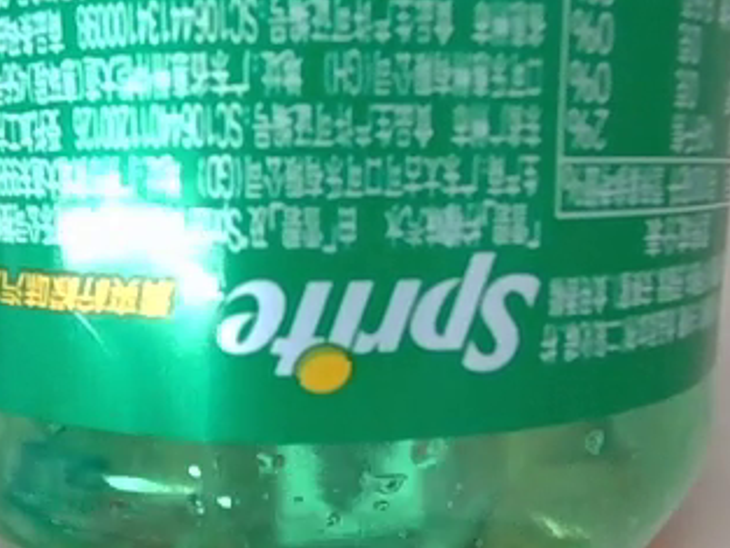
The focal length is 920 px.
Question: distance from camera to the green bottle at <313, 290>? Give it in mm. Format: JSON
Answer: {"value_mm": 46}

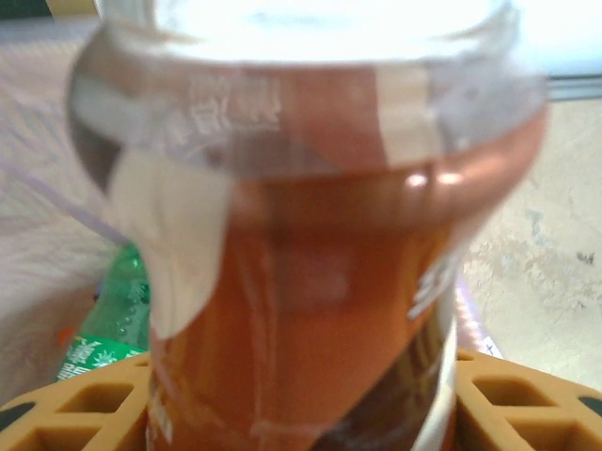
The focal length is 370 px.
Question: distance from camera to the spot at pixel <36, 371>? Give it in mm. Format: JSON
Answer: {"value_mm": 289}

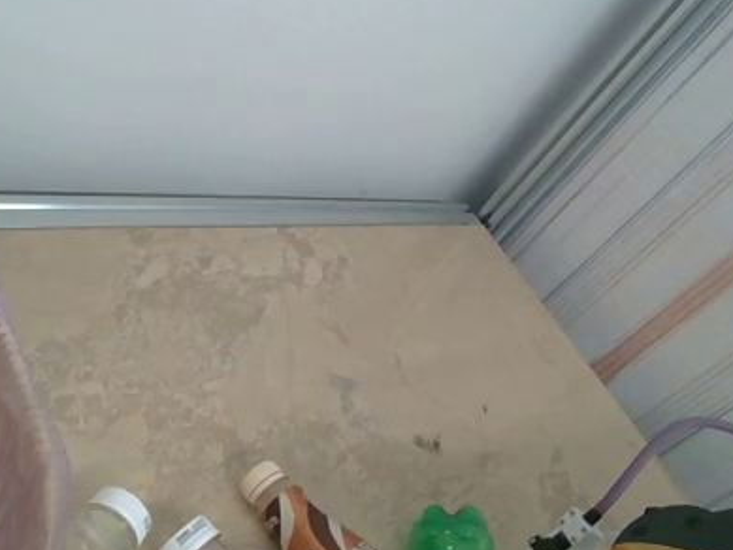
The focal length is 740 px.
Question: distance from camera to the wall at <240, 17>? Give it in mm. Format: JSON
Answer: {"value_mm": 658}

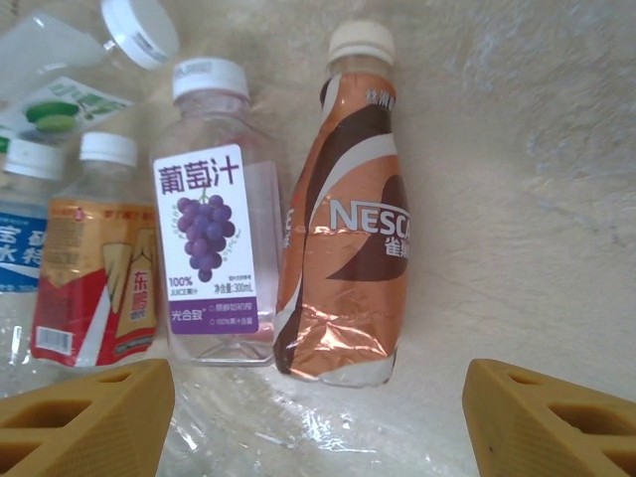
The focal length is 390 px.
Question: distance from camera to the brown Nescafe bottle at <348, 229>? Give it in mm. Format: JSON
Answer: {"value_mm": 159}

